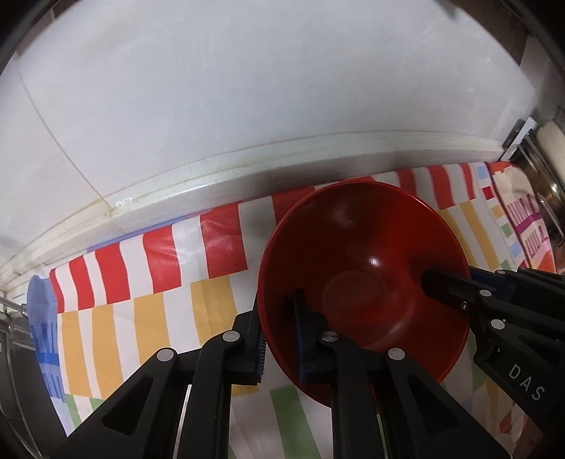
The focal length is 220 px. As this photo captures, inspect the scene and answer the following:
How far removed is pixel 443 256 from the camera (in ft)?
0.323

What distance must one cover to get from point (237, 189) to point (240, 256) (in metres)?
0.061

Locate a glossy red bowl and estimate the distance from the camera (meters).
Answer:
(353,247), 0.136 meters

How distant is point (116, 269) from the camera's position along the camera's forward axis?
0.173 metres

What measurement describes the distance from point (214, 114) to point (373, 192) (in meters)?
0.123

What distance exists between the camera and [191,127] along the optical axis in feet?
0.457

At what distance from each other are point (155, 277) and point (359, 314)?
175mm

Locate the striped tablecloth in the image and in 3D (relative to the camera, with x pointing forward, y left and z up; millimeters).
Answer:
(159, 318), at (163, 108, -70)

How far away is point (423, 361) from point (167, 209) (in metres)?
0.227

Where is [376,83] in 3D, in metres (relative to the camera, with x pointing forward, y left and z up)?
(0.138, -0.084, 0.135)

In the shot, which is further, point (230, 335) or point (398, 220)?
point (398, 220)

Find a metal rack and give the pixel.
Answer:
(544,184)

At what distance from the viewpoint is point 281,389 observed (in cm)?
13.7

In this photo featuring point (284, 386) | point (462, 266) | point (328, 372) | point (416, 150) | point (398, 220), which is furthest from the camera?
point (416, 150)

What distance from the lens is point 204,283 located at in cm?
17.8

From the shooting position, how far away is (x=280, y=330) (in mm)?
95

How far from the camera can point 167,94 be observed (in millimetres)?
108

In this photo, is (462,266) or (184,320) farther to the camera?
(184,320)

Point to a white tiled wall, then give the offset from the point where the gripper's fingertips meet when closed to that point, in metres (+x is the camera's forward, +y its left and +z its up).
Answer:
(247, 106), offset (0.008, 0.024, 0.134)

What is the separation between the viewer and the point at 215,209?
190 millimetres

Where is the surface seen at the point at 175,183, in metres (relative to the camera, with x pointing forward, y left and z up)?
(0.178, 0.095, 0.052)
